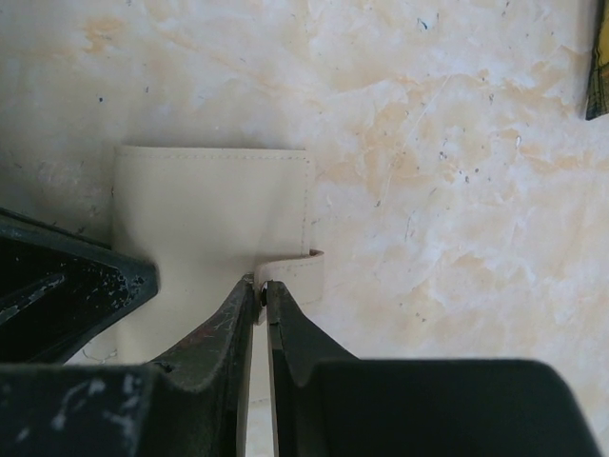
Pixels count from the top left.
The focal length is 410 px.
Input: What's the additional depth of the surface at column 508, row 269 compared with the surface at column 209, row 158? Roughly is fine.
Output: 10 centimeters.
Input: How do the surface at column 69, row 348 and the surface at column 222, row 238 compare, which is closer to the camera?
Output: The surface at column 69, row 348.
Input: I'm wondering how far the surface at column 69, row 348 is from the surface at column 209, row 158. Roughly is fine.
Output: 7 centimeters.
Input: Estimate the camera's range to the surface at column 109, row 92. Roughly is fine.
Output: 14 centimeters.
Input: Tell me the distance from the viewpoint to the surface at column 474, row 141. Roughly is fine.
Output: 22 centimeters.
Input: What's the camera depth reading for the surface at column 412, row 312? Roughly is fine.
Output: 22 centimeters.
